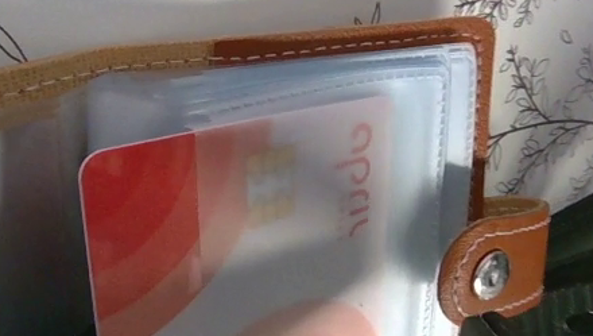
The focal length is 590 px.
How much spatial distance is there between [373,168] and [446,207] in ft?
0.072

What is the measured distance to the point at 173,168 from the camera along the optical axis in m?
0.078

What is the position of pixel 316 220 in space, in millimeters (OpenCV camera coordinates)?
(3, 8, 96)

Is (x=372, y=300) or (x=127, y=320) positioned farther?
(x=372, y=300)

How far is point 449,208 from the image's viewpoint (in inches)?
4.48

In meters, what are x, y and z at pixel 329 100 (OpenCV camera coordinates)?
(0.005, -0.011, 0.091)

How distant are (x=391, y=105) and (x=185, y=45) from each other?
3.6 centimetres

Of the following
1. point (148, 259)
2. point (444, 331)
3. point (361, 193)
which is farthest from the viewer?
point (444, 331)

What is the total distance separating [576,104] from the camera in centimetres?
16.0

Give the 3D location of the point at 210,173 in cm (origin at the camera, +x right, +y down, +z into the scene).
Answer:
(-1.2, 0.1, 8.1)

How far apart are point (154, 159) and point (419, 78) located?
0.163ft

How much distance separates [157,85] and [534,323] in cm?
11.0

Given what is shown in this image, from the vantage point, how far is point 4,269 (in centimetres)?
8.8

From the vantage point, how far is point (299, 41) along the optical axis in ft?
0.318

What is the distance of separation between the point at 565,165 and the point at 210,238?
4.74 inches

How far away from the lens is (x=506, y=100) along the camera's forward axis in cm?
14.2

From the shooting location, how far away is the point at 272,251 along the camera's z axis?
0.302 feet

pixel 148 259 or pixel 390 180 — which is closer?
pixel 148 259

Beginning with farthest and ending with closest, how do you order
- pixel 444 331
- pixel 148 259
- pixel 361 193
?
pixel 444 331
pixel 361 193
pixel 148 259

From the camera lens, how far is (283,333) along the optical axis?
0.324ft

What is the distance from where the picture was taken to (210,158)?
0.081 meters

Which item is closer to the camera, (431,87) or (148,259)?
(148,259)

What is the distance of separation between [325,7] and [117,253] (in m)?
0.058
